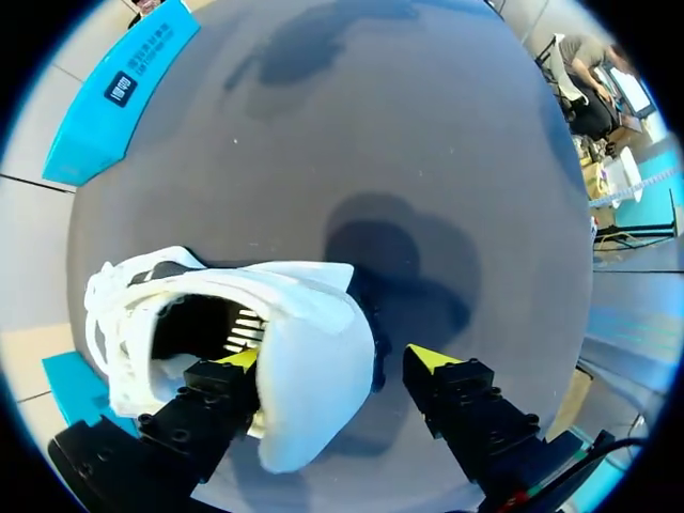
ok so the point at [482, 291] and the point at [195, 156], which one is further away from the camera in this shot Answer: the point at [195, 156]
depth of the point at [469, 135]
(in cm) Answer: 15.5 centimetres
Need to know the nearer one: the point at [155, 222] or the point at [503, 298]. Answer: the point at [503, 298]
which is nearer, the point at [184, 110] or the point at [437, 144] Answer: the point at [437, 144]
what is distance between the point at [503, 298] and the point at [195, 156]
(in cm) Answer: 31.8 centimetres
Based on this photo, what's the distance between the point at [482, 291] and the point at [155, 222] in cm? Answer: 32.0 centimetres
